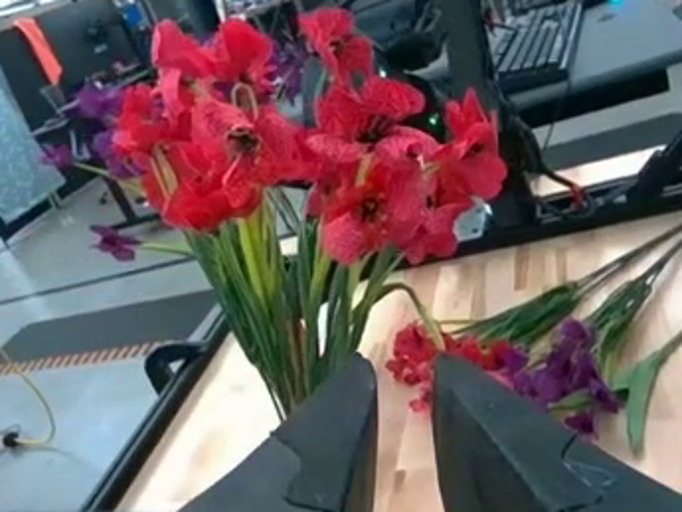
The distance between the lens and the red flowers at column 299, row 143 is 188 millimetres.
Relative to the camera, the spot at column 305, row 297 sits at a depth of 245 millimetres.
The camera is separated from the spot at column 99, row 449 by 2308 millimetres.
